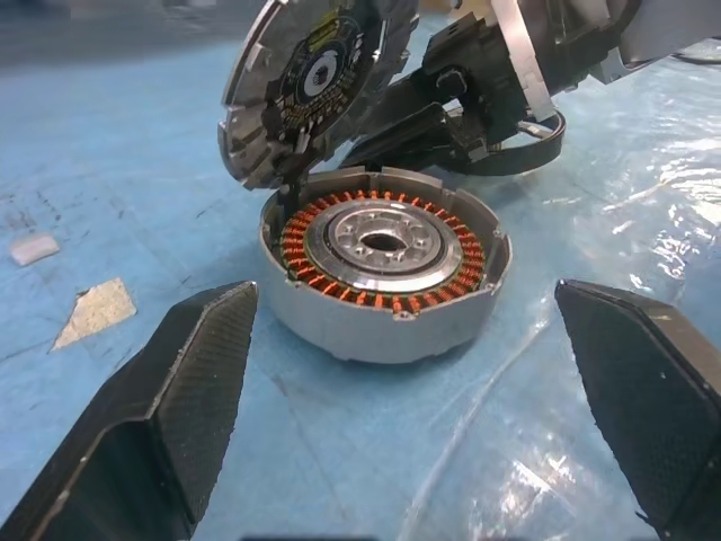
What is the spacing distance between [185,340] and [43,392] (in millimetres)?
99

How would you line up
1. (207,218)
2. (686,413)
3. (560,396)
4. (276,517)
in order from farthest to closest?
1. (207,218)
2. (560,396)
3. (276,517)
4. (686,413)

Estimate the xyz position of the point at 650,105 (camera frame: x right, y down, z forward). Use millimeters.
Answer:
(282, -162, 428)

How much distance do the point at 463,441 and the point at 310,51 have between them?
13.1cm

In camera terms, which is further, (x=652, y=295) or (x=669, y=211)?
(x=669, y=211)

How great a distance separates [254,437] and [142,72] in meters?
0.351

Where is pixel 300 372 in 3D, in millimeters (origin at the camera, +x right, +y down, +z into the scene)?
(-20, 34, 151)

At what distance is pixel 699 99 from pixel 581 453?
49.1cm

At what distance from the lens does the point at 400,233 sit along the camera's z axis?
0.562ft

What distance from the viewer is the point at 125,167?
245 millimetres

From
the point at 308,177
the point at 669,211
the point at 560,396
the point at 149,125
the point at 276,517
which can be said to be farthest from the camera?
the point at 149,125

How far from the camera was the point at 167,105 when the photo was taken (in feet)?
1.044

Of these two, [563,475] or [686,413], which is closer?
[686,413]

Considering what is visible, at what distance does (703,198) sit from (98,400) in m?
0.341

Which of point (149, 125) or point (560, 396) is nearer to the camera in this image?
point (560, 396)

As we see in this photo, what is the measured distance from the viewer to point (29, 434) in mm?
126

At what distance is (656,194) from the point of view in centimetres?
27.8

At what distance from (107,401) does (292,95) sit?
115 millimetres

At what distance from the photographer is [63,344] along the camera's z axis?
0.497ft

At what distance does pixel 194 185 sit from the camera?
0.238m

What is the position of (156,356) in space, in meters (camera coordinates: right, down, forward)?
(-0.032, 0.013, 0.069)

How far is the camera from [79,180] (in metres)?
0.231

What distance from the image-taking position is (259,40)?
0.119 meters
